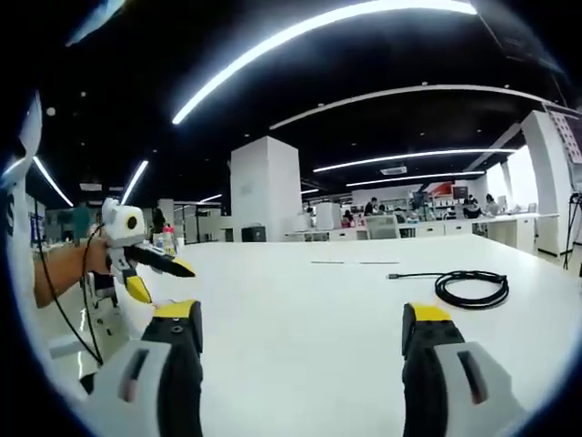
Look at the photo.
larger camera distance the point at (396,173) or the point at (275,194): The point at (396,173)
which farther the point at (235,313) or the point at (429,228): The point at (429,228)
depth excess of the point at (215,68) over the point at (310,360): 1.4 metres
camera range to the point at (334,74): 1.9 metres
